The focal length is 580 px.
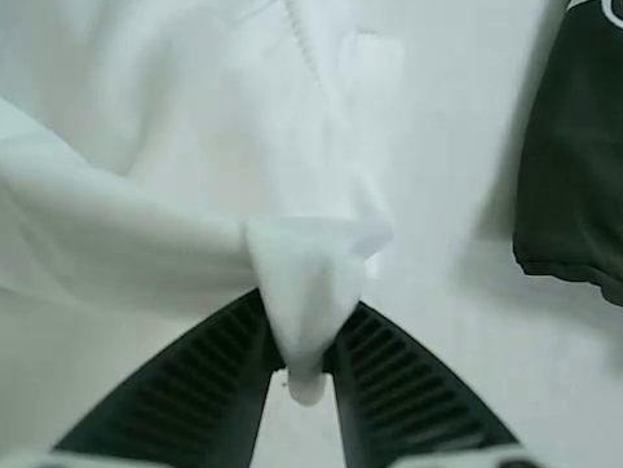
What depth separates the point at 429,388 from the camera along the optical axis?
3.78 inches

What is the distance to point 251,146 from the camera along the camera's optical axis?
0.197 m

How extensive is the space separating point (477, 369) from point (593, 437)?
54 millimetres

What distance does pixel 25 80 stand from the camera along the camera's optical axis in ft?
0.646

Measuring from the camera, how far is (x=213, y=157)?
0.644 ft

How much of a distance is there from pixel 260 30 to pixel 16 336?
0.450ft

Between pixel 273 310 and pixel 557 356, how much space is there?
0.492 ft

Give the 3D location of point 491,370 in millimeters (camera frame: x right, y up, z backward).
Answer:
(70, -53, -224)

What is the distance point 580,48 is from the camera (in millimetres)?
209

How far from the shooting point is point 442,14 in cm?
22.0

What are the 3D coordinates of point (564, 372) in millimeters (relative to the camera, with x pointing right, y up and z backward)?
(99, -54, -227)

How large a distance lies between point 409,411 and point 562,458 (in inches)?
6.68

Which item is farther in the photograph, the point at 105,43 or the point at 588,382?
the point at 588,382

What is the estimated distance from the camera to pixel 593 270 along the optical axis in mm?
190

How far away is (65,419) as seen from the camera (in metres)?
0.213

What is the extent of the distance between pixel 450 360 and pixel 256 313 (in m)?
0.124

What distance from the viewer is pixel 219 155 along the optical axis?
0.196m

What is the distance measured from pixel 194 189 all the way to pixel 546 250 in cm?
12.1

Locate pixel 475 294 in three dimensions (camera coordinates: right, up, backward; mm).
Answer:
(63, -23, -223)
